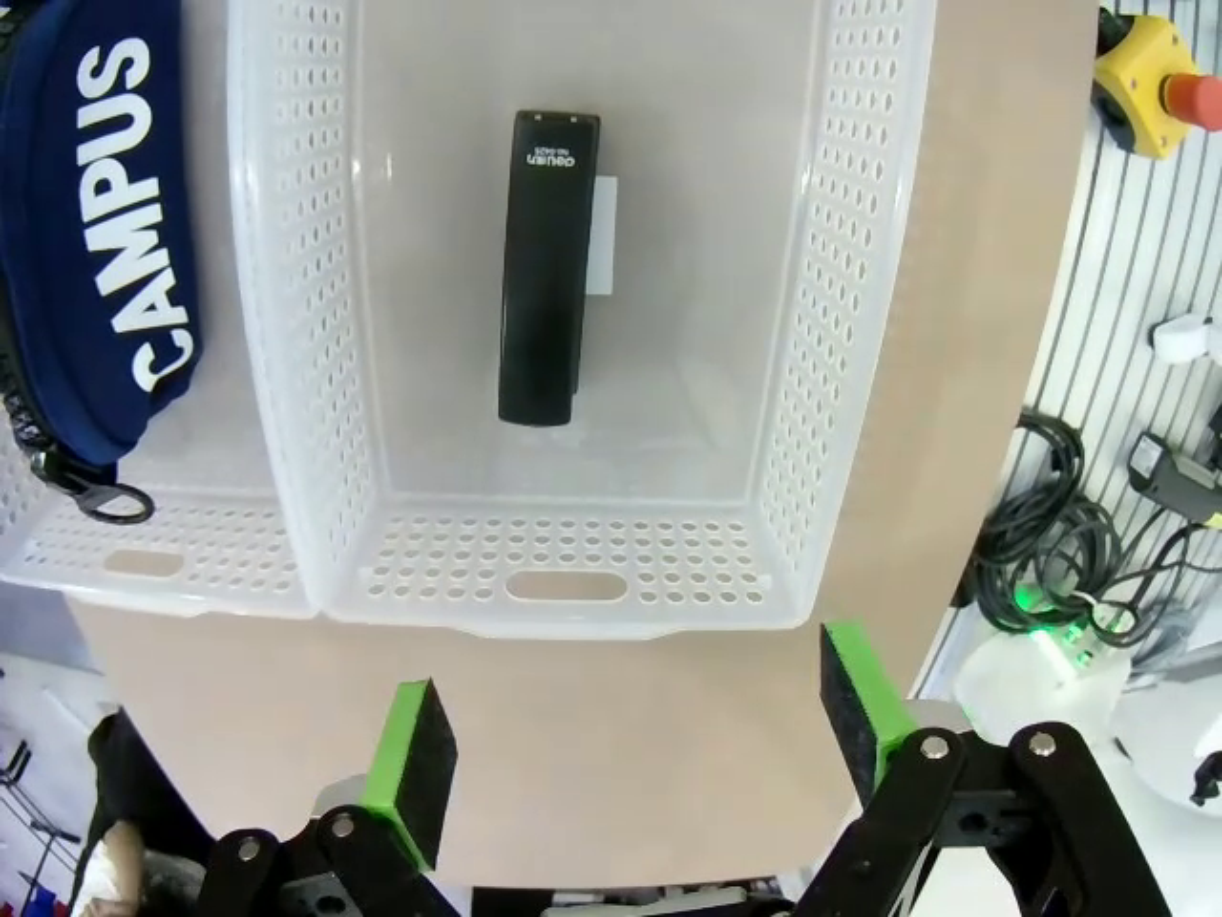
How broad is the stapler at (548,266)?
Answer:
Around 2.8 cm
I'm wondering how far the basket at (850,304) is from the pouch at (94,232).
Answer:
Around 28.9 cm
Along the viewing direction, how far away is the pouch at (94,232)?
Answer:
Around 20.2 cm
